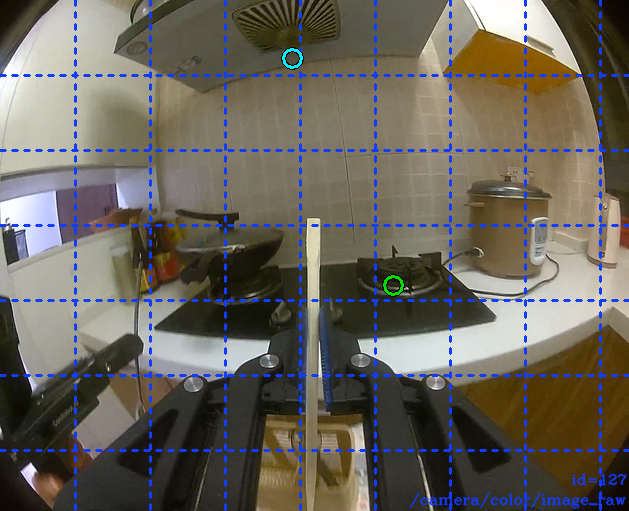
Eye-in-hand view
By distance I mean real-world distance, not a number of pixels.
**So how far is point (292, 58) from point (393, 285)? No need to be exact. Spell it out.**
Eighty-four centimetres.

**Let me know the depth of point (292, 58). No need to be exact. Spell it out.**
Sixty-seven centimetres.

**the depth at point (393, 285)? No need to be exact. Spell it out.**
Fifty-three centimetres.

